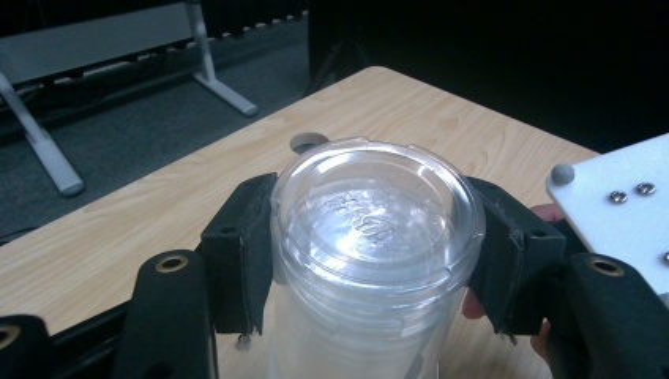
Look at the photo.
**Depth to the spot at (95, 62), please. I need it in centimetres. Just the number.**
130.7

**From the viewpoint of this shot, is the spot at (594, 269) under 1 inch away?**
no

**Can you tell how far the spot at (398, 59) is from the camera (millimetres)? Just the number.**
1269

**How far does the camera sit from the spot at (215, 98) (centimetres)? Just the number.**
160.3

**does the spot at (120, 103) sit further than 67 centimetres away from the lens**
yes

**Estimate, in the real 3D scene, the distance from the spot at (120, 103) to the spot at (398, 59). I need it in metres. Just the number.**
1.237

